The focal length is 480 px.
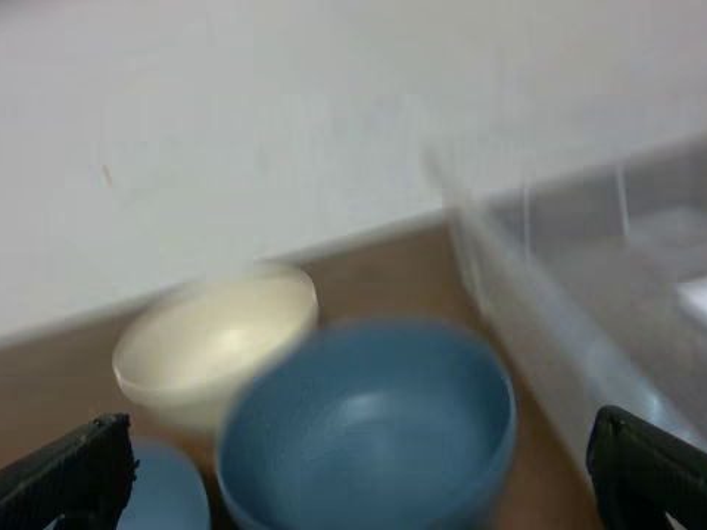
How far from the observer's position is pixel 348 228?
0.618 metres

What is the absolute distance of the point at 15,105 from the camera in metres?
0.496

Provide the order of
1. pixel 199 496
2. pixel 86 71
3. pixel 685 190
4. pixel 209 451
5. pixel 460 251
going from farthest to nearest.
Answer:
pixel 86 71
pixel 685 190
pixel 460 251
pixel 209 451
pixel 199 496

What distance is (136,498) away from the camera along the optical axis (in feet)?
0.940

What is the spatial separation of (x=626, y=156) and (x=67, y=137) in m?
0.575

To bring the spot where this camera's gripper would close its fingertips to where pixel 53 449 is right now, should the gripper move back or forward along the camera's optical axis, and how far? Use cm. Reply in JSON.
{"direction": "back", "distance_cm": 1.7}

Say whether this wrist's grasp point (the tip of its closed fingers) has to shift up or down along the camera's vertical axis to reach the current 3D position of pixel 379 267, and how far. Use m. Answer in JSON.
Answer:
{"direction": "up", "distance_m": 0.031}

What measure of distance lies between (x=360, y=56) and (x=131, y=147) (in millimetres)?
275

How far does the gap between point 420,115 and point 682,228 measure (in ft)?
0.980

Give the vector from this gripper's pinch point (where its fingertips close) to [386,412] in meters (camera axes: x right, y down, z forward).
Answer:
(0.025, 0.072, 0.246)

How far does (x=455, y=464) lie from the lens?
0.965ft

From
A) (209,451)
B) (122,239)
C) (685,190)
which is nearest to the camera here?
(209,451)

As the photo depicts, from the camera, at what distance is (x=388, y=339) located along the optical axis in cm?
33.9

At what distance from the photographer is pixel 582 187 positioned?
45.4cm

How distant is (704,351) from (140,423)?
1.422 feet

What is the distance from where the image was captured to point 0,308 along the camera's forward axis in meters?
0.587

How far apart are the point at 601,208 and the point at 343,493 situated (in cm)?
35.8

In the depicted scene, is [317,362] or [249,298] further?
[249,298]

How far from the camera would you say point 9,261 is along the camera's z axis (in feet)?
1.853

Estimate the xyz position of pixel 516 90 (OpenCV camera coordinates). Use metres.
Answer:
(0.199, -0.213, 0.582)

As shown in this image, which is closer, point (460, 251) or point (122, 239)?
point (460, 251)

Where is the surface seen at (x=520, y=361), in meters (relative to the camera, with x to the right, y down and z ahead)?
(0.123, 0.071, 0.351)

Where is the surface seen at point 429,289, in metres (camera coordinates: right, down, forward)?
(0.076, 0.025, 0.483)

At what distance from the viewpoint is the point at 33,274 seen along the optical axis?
1.889 ft

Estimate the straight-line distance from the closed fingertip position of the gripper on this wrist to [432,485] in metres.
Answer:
0.219

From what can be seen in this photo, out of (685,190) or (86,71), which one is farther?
(86,71)

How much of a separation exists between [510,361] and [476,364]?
0.276 ft
